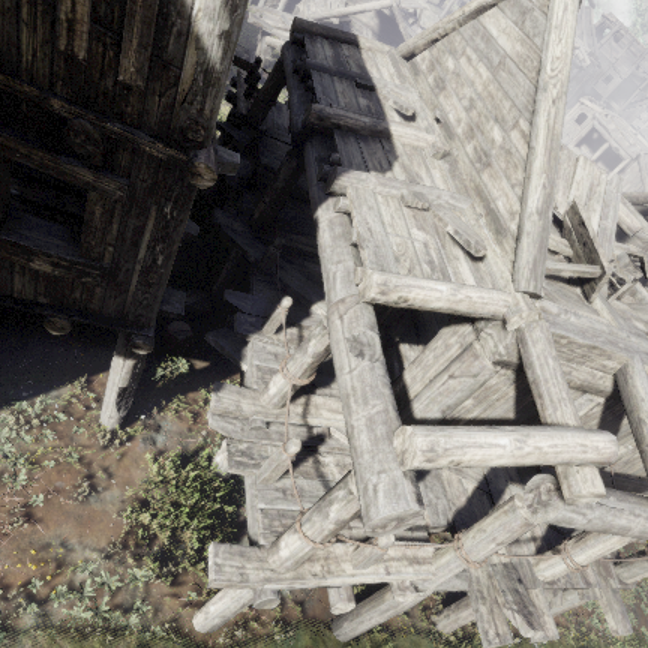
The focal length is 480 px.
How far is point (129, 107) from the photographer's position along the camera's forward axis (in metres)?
4.78

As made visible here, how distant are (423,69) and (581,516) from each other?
987cm

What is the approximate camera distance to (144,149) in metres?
4.97

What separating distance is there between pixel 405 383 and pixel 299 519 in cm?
340

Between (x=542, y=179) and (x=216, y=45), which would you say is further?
(x=542, y=179)

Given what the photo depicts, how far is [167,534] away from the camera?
735 centimetres

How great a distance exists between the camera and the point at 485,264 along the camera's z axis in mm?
7171

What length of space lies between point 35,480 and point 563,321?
8.33 metres

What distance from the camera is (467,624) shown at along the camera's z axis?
29.7 feet

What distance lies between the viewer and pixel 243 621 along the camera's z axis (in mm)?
7304

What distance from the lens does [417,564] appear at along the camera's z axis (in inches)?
245

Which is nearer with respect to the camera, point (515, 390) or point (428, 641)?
point (515, 390)

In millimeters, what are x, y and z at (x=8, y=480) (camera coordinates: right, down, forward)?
(-4738, 2406, 7355)

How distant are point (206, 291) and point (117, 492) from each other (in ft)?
16.6

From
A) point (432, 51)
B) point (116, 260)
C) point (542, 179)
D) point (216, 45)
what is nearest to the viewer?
point (216, 45)

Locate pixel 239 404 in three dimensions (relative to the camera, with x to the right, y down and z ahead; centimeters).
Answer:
(-124, 122, 712)

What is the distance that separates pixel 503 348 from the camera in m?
6.54

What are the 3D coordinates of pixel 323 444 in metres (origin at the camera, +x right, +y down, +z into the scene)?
(0.00, 1.91, 7.33)

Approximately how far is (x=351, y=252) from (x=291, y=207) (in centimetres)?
518

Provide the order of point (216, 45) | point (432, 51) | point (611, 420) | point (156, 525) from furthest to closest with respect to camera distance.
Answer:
point (432, 51) → point (611, 420) → point (156, 525) → point (216, 45)

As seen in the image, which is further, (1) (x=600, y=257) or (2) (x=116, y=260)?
(1) (x=600, y=257)

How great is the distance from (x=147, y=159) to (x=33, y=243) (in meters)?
1.68

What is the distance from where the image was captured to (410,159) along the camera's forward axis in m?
8.81
